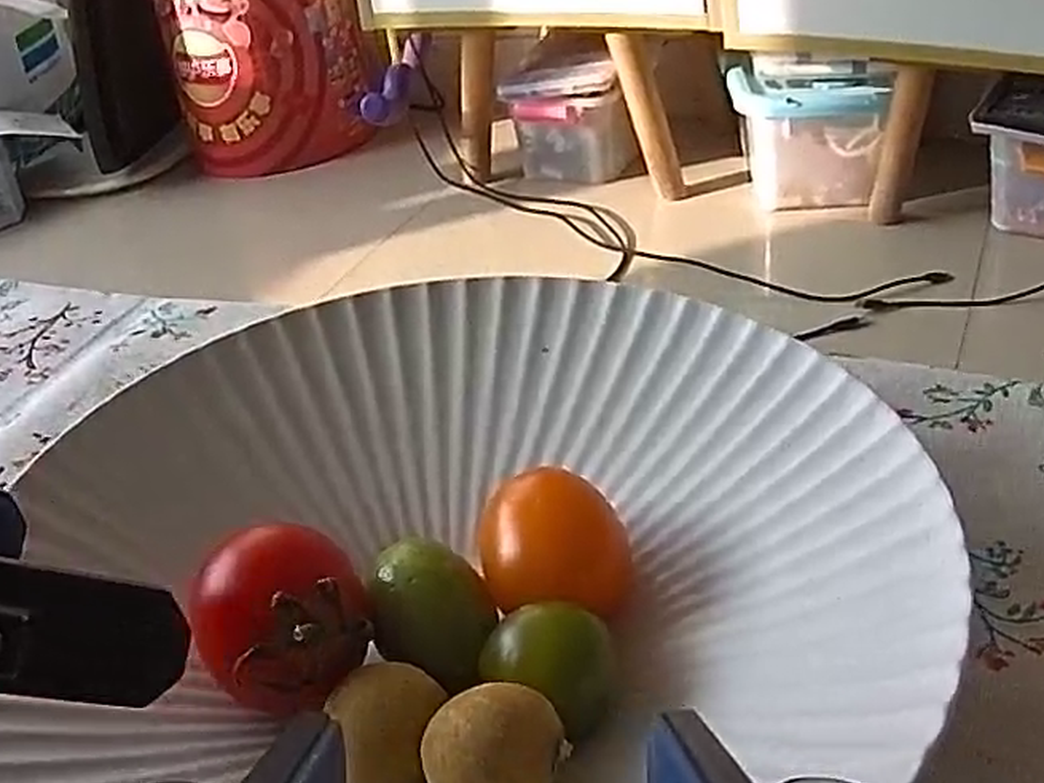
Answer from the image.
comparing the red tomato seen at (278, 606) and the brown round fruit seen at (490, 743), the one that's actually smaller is the brown round fruit.
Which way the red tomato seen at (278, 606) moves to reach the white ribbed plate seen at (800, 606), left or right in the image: right.
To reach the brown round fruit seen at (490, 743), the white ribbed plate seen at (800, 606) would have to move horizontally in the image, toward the left.
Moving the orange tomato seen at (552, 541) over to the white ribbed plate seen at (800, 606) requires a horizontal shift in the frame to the right.
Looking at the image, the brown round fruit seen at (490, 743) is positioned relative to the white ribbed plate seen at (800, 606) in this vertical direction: down.
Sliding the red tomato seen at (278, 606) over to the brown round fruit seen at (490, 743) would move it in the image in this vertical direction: down.
